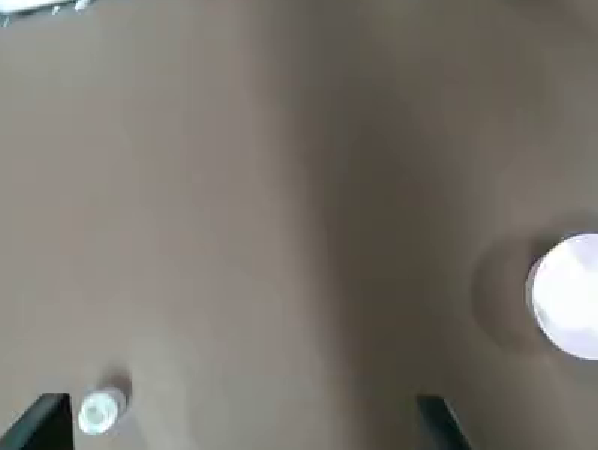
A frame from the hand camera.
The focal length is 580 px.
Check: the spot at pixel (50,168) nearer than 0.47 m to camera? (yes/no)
no

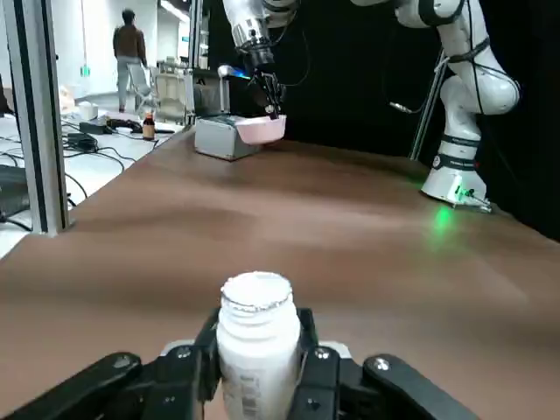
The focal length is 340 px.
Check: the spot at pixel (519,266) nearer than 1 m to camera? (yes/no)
yes

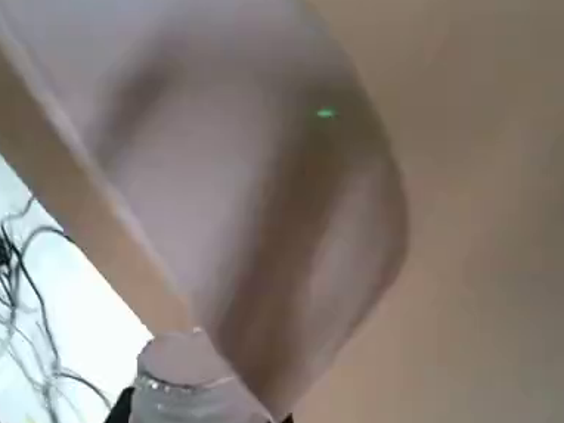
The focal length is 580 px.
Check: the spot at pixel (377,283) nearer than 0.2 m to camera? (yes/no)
yes

